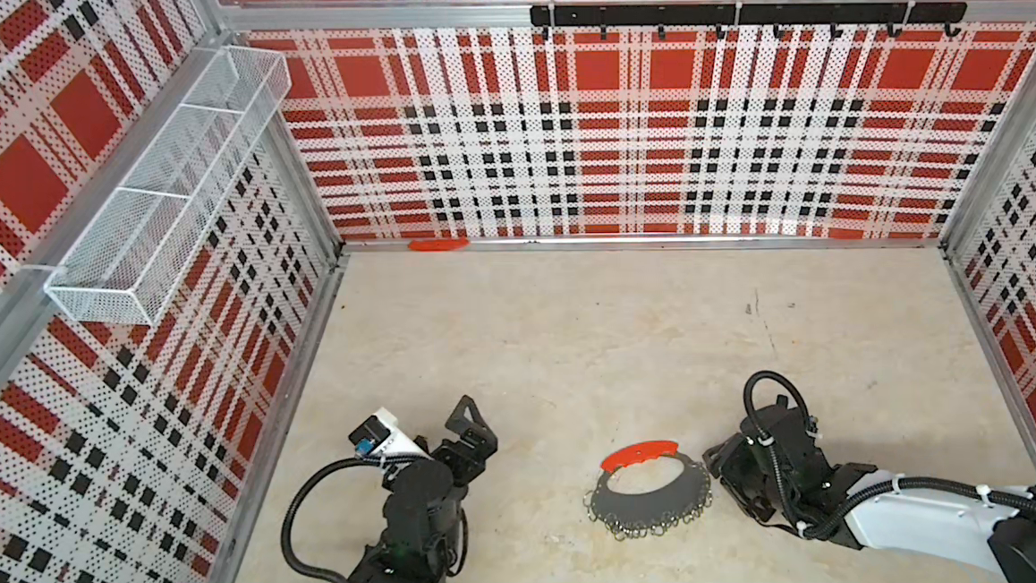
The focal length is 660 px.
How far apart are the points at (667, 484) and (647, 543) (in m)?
0.09
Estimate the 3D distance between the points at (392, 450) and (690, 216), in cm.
75.3
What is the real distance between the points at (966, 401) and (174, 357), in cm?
114.2
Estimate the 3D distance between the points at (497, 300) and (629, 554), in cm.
50.1
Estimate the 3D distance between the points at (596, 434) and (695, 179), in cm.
51.0
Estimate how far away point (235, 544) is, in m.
0.92
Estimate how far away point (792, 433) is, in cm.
71.2
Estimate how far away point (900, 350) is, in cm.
108.3
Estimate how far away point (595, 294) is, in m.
1.18
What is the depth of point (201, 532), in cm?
89.6
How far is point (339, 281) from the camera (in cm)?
121.0
